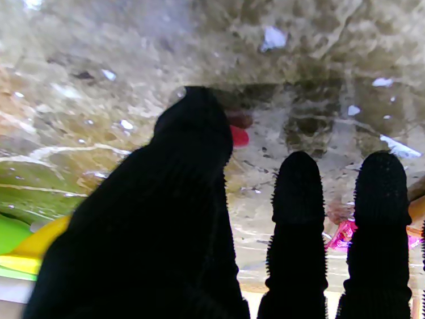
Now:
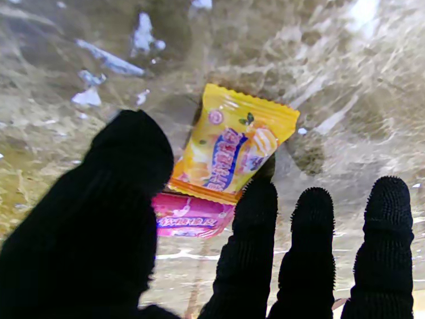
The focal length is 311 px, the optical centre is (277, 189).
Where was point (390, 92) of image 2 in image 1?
out of view
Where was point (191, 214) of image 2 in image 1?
hidden
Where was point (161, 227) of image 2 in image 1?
hidden
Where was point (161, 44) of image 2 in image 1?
out of view
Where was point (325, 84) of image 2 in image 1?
out of view
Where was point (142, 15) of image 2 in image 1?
out of view
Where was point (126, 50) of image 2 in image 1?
[414, 144]
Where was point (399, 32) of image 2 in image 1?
out of view
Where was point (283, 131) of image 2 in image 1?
out of view
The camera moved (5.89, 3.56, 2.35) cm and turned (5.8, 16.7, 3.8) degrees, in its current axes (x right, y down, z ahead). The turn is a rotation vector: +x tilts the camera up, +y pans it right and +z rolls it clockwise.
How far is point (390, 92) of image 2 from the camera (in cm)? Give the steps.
In image 1: out of view, so can't triangulate
Depth ≈ 11.7 cm
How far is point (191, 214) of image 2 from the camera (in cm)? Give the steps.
In image 1: hidden, so can't triangulate
Depth ≈ 16.8 cm
